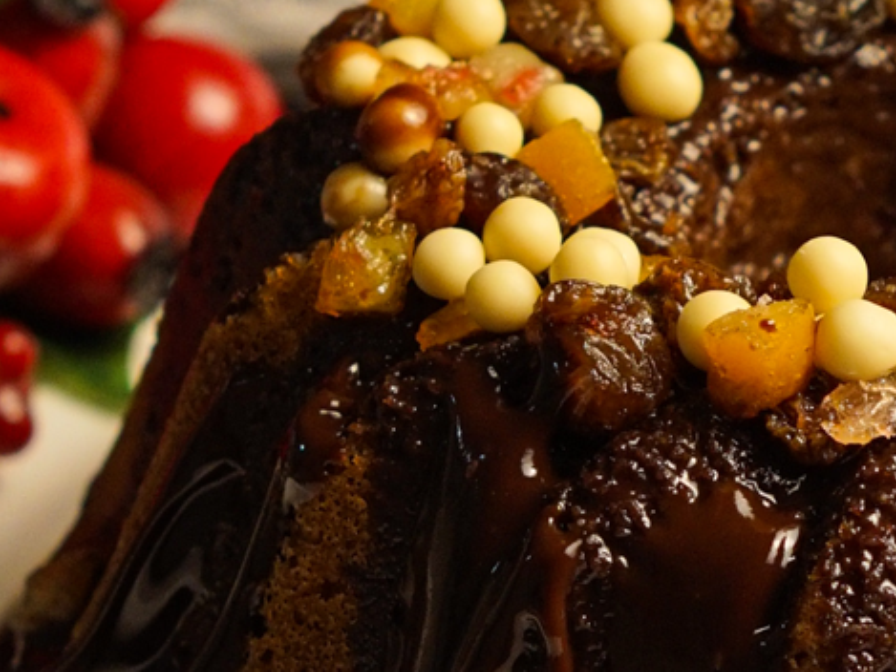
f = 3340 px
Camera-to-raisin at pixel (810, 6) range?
around 31.0 cm
